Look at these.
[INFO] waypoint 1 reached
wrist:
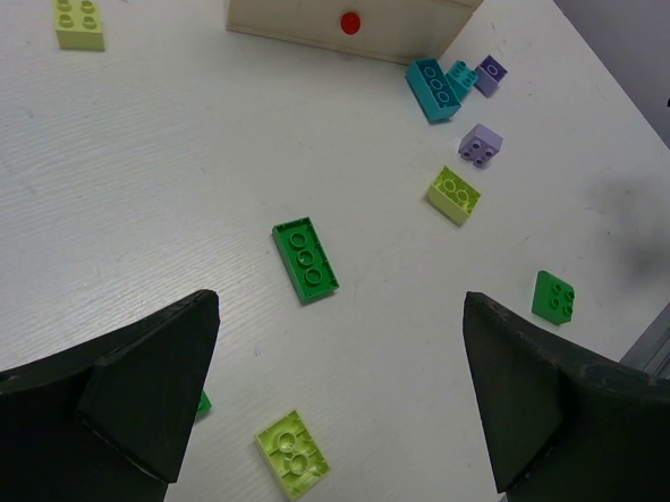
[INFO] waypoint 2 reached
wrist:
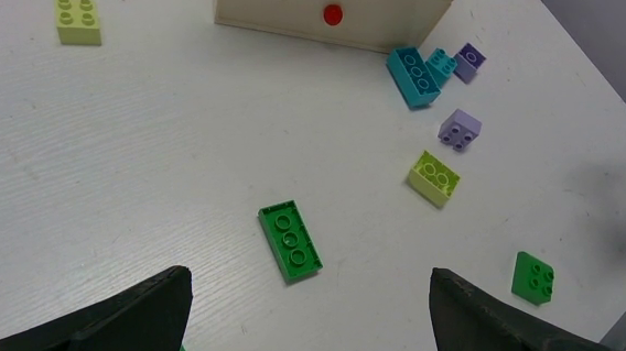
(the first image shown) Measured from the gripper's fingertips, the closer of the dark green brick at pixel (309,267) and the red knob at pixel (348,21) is the dark green brick.
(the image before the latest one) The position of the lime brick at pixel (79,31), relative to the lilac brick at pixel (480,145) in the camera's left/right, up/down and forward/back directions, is 34.2 cm to the left, 6.4 cm up and 11.0 cm back.
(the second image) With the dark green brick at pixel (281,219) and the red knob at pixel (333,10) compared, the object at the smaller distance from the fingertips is the dark green brick.
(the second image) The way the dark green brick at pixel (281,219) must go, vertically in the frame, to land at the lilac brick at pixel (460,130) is up.
